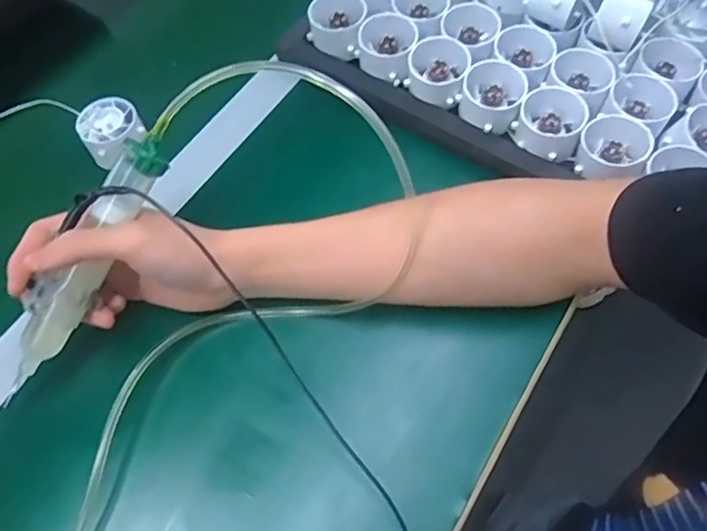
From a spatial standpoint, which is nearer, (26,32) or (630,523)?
(630,523)

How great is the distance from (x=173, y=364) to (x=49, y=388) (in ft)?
0.264

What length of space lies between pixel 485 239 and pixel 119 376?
10.49 inches

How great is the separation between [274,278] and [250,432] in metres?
0.105

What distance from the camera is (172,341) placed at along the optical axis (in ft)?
1.395

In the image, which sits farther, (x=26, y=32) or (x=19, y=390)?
(x=26, y=32)

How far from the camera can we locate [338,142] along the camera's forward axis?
0.449 meters

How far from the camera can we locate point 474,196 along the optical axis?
398 millimetres

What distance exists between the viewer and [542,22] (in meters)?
0.502

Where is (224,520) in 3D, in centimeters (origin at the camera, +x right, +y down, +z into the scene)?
(-8.3, 16.4, 39.1)

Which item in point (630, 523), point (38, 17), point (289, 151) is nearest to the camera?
point (630, 523)

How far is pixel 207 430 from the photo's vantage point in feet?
1.338

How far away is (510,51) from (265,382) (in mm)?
342

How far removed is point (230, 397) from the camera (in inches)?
16.31

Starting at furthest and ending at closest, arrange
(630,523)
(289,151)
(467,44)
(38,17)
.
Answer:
(38,17) > (467,44) > (289,151) > (630,523)

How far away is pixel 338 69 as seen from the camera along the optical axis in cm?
52.7

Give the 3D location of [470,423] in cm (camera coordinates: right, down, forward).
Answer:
(7.8, 10.6, 40.6)

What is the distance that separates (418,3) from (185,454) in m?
0.414

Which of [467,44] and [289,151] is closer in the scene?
[289,151]

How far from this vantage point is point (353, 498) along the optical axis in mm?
388

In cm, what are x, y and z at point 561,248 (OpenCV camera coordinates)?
(13.1, -1.1, 38.2)

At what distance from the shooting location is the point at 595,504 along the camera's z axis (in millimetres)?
453

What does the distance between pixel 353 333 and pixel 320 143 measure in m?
0.144
